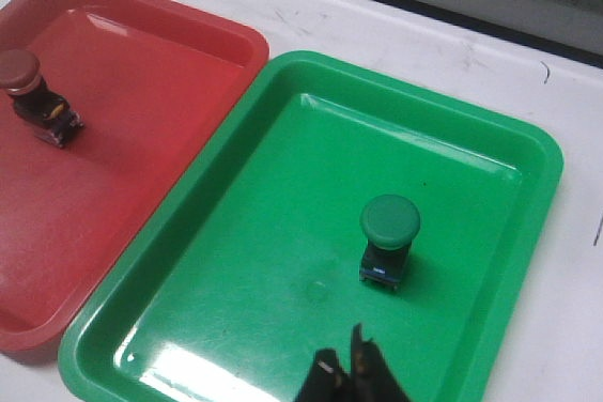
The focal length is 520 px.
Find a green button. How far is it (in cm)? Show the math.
Position in the image: (390, 219)
Edges: (360, 222), (419, 222)
Apparent span = 419 - 360 = 59 px
Real span: about 3.7 cm
Depth = focal length * real span / apparent span = 520 * 3.7 / 59 = 32.6 cm
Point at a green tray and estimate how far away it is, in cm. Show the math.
Position in the image: (194, 342)
Edges: (151, 220), (499, 344)
Apparent span = sqrt((499 - 151)^2 + (344 - 220)^2) = 369 px
Real span: about 25.9 cm
Depth = focal length * real span / apparent span = 520 * 25.9 / 369 = 36.5 cm
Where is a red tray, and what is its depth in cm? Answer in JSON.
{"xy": [153, 72], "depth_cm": 49.3}
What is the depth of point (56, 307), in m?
0.384
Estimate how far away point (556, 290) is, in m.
0.391
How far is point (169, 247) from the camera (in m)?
0.393
